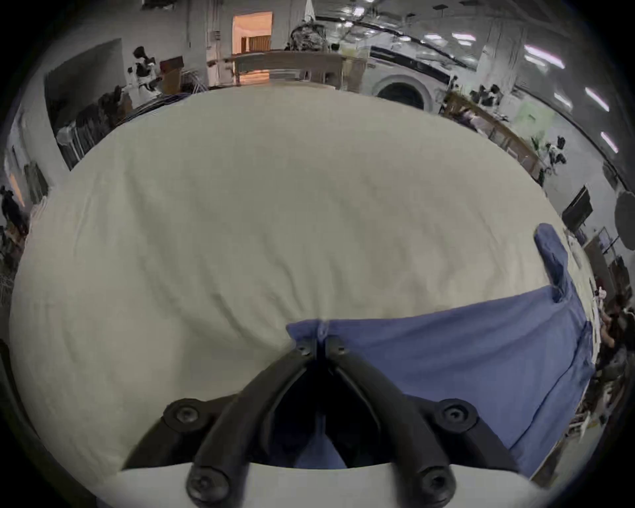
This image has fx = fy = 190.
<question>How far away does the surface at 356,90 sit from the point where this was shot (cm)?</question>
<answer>89.8 centimetres.</answer>
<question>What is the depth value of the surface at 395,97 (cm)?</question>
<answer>89.5 centimetres.</answer>
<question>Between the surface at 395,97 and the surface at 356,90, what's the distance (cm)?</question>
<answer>26.4 centimetres.</answer>
